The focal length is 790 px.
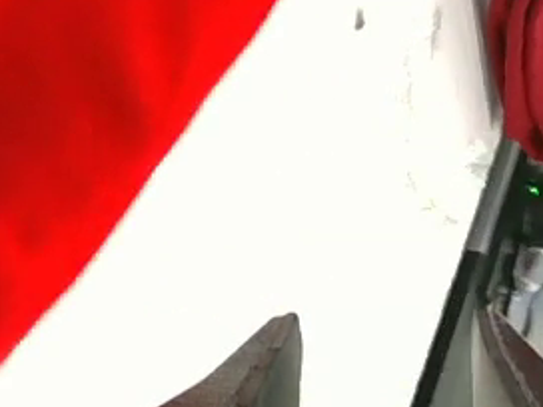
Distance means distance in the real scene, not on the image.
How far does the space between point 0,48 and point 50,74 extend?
15mm

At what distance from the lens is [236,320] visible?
29.3 centimetres

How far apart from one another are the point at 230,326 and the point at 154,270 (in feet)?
0.165

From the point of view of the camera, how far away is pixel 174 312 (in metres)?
0.261

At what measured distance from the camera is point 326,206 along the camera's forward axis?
34.1 centimetres

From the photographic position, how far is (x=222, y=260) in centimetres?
28.1

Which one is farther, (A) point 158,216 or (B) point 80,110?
(A) point 158,216

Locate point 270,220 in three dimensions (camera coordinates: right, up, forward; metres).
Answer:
(0.000, -0.007, 0.303)

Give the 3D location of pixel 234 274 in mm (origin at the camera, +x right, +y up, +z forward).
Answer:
(-13, -26, 288)

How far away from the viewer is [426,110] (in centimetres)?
42.6

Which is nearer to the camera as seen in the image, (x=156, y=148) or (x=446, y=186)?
(x=156, y=148)

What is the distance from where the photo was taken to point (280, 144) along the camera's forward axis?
0.996ft

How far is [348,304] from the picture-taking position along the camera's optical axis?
374mm

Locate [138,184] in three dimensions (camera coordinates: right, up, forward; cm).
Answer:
(-3.8, 0.5, 23.6)

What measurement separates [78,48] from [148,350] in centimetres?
9.7

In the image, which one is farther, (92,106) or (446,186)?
(446,186)

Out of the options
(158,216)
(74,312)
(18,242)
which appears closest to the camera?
(18,242)

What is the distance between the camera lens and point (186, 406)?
0.327 ft

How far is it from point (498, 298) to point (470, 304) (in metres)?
0.051

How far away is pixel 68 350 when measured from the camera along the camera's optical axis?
22.4 cm

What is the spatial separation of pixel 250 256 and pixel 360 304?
0.108 meters

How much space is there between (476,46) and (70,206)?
0.338 m

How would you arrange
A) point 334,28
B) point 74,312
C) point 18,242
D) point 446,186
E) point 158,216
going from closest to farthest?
point 18,242 → point 74,312 → point 158,216 → point 334,28 → point 446,186
